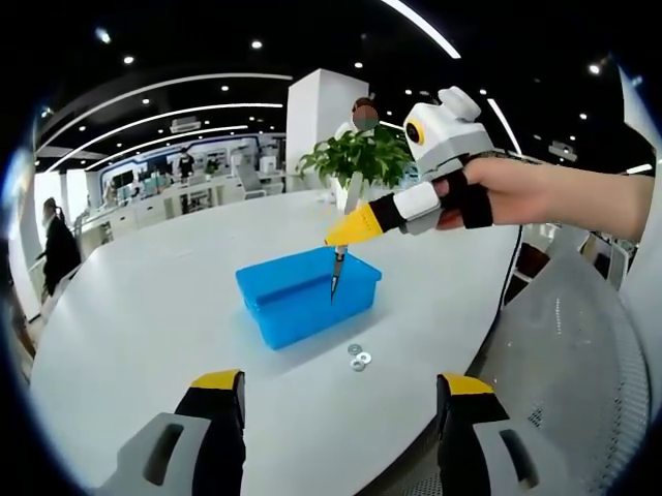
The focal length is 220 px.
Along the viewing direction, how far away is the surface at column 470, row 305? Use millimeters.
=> Somewhere near 312 millimeters.
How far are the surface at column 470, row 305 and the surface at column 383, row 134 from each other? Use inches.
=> The distance is about 25 inches.
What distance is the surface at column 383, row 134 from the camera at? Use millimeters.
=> The camera is 644 millimeters from the surface at column 383, row 134.
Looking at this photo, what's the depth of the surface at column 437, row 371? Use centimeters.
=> About 21 centimeters.
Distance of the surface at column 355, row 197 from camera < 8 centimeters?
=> No.
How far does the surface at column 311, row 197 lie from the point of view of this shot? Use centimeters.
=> Roughly 104 centimeters.
